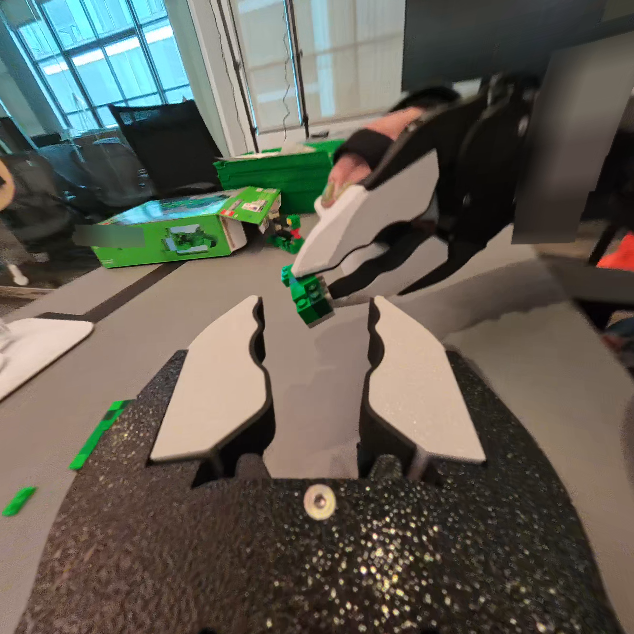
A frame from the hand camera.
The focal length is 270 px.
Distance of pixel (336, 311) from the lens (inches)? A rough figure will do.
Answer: 12
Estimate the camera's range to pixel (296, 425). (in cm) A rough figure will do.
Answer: 20
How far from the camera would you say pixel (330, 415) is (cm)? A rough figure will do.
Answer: 21
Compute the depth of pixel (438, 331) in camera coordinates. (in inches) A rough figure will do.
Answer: 10
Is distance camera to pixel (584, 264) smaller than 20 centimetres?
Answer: no
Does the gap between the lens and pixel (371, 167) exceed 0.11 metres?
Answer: yes
